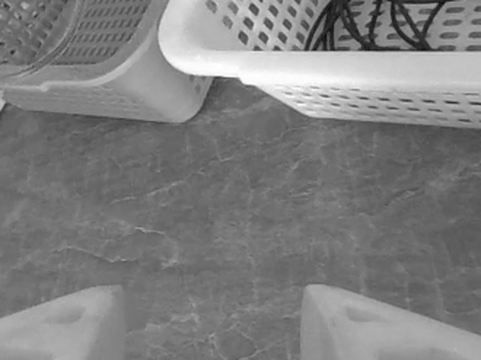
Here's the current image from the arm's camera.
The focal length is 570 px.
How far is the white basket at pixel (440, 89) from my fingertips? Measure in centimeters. 14.1
